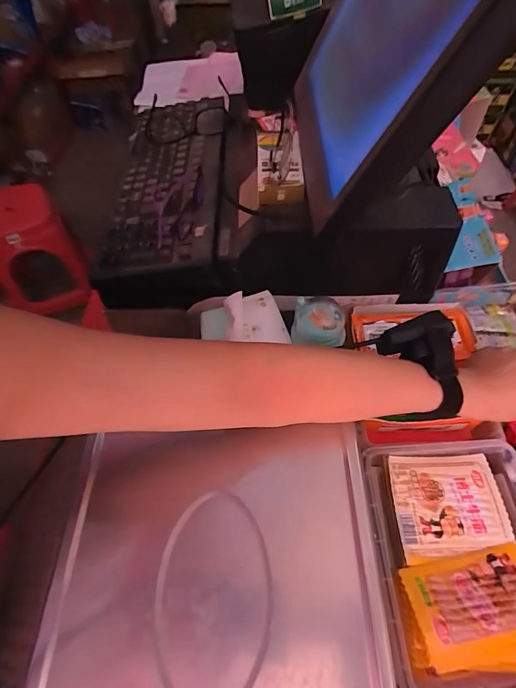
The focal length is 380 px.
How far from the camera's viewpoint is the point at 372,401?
324mm

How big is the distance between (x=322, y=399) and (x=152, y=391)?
13.9cm

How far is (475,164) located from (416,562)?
0.776 metres

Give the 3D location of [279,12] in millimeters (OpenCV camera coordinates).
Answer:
(26, -394, 449)

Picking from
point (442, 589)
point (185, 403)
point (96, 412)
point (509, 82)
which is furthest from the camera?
point (509, 82)

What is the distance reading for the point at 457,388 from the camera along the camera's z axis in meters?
0.351

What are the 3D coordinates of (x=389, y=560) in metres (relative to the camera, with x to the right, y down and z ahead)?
(0.118, 0.195, 0.340)

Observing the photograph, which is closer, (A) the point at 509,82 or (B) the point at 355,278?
(B) the point at 355,278

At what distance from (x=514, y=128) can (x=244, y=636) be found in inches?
110.03

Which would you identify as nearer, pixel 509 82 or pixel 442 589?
pixel 442 589

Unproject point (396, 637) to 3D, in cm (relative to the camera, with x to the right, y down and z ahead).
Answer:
(11.5, 24.4, 31.3)

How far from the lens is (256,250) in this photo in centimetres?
43.0

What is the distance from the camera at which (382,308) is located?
1.557 feet

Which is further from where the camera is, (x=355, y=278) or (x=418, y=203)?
(x=355, y=278)

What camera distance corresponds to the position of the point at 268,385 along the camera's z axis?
0.287 metres

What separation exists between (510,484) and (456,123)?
25.07 inches

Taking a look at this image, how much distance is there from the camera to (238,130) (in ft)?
1.795

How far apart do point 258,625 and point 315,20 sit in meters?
0.635

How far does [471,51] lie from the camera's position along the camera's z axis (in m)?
0.229

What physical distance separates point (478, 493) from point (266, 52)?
0.586m

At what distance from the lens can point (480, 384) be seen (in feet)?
1.182

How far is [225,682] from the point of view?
26.6cm

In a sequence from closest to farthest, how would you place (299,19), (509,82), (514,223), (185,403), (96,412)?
1. (96,412)
2. (185,403)
3. (299,19)
4. (514,223)
5. (509,82)
